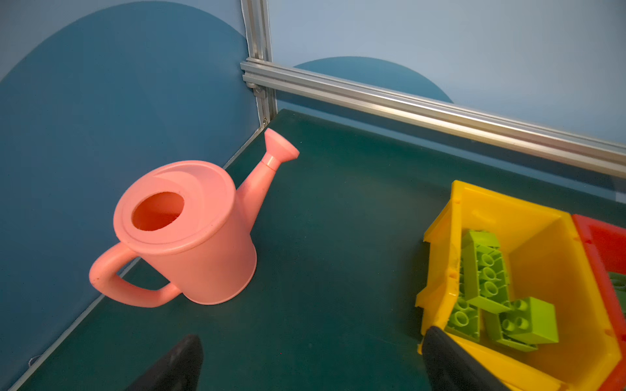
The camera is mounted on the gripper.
the pink watering can at (190, 233) left-right relation to gripper: left
forward gap from the jaw tips along the approach axis to the pink watering can at (190, 233) (centimeters): 7
